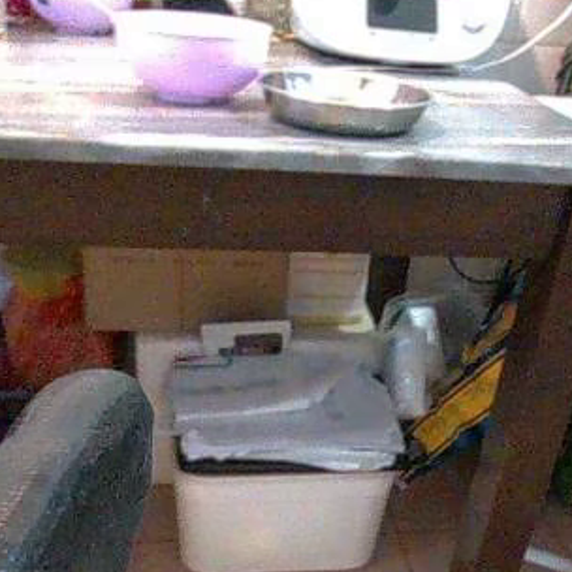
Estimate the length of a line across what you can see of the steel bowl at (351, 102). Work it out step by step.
Actual size ≈ 13.1 cm
Edges: (266, 95), (424, 109)
Size in the image = √((424 − 266)² + (109 − 95)²) = 159 px
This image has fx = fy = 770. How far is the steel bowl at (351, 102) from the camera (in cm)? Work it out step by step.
Distance from the camera = focal length × actual size / size in the image = 770 × 13.1 / 159 = 63.4 cm
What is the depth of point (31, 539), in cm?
6.5
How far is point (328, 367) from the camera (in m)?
1.159
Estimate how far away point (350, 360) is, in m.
1.198
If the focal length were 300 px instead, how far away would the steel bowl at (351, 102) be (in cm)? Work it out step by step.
Distance from the camera = focal length × actual size / size in the image = 300 × 13.1 / 159 = 24.7 cm
